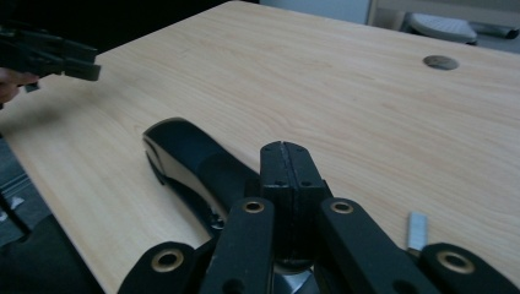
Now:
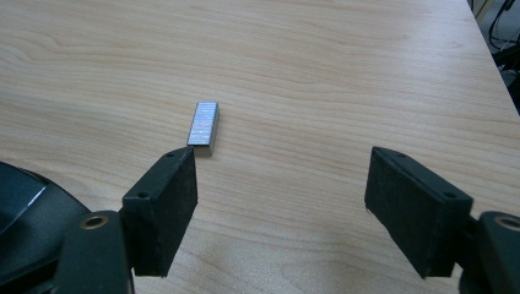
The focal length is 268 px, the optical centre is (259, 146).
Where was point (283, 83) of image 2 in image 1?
[475, 206]
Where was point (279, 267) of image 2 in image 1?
out of view
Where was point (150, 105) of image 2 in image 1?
[367, 199]
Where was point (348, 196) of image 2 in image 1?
out of view
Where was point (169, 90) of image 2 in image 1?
[379, 188]
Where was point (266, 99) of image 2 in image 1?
[461, 218]
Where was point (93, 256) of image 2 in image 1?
on the gripper
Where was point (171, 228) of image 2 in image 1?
on the gripper
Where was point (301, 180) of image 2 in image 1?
out of view
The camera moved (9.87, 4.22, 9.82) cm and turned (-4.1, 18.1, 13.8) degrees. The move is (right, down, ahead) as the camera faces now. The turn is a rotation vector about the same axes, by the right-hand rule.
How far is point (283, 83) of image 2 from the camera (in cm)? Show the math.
In image 1: (475, 206)
Lens distortion: small
Corrected for the turn = (475, 206) rotated by (4.1, -18.1, -13.8) degrees = (364, 143)
Parallax in x = 364 − 283 = 81 px
Pixels from centre = 364 − 259 = 105 px
Depth = (focal length × move right − pixels from centre × move ahead) ÷ parallax = (268 × 9.87 − 105 × 9.82) ÷ 81 = (2645.16 − 1031.1) ÷ 81 = 1614.06 ÷ 81 = 19.9 cm
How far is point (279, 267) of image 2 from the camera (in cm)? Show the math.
In image 1: out of view, so can't triangulate
Estimated depth ≈ 10.9 cm
